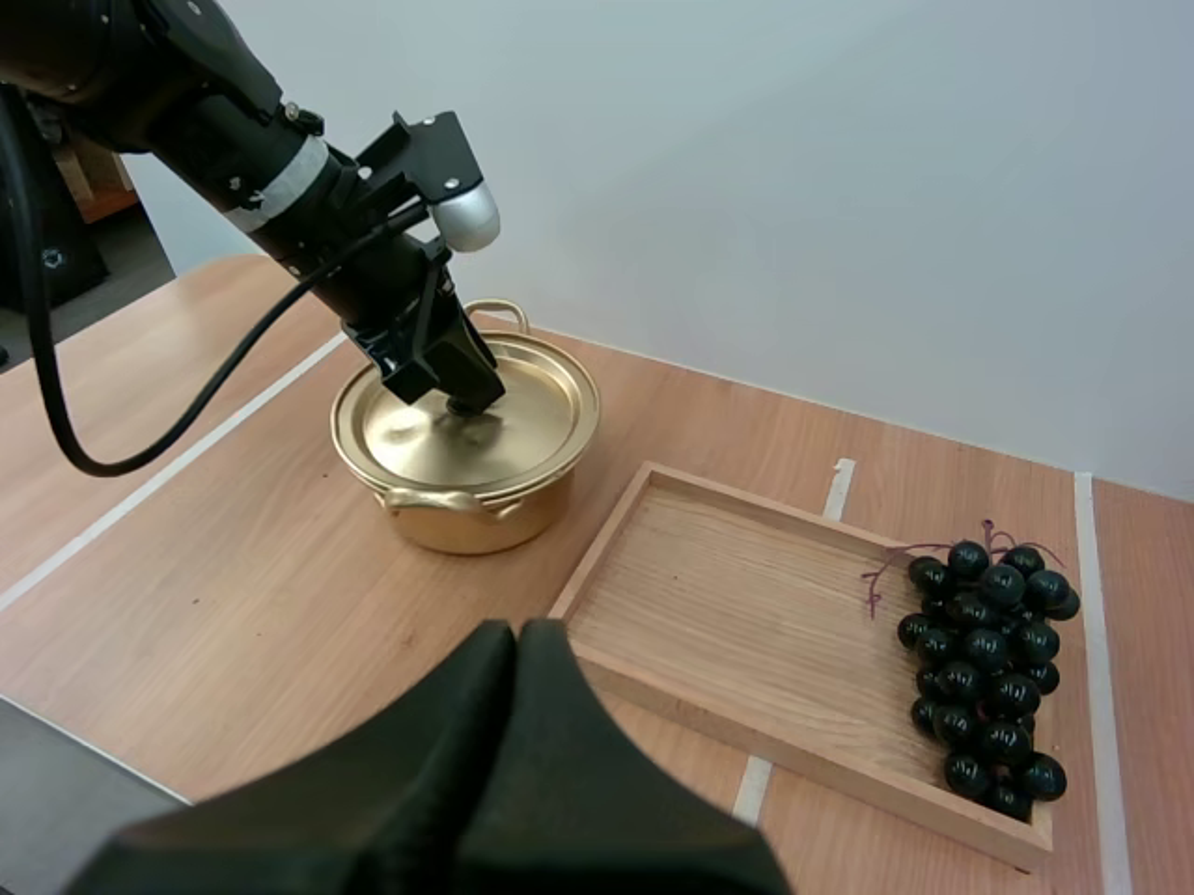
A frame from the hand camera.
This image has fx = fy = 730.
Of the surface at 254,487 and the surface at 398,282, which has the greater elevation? surface at 398,282
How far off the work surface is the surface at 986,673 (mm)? 50
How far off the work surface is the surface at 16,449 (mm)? 0
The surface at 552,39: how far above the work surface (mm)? 241
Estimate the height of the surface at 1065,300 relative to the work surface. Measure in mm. 130
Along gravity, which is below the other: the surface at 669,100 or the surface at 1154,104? surface at 669,100
